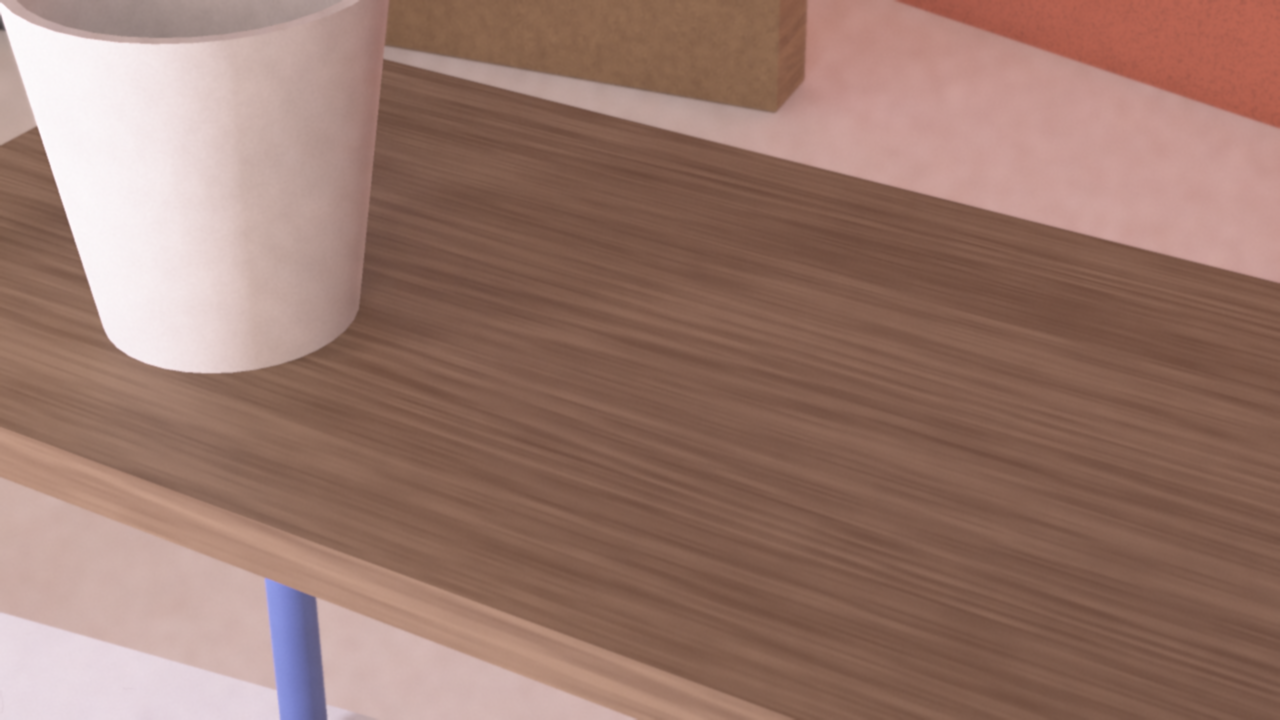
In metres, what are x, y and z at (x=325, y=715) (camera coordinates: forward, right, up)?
(0.787, -0.106, -0.120)

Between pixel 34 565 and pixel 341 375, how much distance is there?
1.583m

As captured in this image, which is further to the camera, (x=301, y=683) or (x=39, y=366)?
(x=301, y=683)

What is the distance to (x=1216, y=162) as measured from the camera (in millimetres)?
2661

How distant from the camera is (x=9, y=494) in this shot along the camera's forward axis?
2.092m

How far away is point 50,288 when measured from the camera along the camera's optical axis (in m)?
0.526

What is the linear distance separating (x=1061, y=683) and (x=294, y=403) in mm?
172

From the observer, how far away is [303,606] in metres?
0.757

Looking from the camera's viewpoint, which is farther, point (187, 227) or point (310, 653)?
point (310, 653)

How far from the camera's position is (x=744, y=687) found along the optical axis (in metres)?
0.404

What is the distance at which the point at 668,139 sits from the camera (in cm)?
59.2

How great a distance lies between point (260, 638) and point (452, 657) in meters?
0.162

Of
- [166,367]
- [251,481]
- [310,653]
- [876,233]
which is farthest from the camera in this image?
[310,653]

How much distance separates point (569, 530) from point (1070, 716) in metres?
0.103

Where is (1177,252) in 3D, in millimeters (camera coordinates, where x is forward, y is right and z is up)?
(2476, 572, 114)

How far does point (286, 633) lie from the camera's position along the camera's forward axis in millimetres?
761

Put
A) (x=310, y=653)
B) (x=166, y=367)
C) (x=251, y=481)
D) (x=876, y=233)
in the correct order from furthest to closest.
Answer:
(x=310, y=653) → (x=876, y=233) → (x=166, y=367) → (x=251, y=481)

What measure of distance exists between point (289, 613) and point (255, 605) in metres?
1.217

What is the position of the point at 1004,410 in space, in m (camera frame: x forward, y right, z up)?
(0.481, 0.075, -0.010)

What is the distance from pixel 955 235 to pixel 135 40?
202 millimetres

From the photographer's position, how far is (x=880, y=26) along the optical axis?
3003 millimetres

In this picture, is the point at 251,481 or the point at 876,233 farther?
the point at 876,233

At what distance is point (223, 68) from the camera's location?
17.62 inches
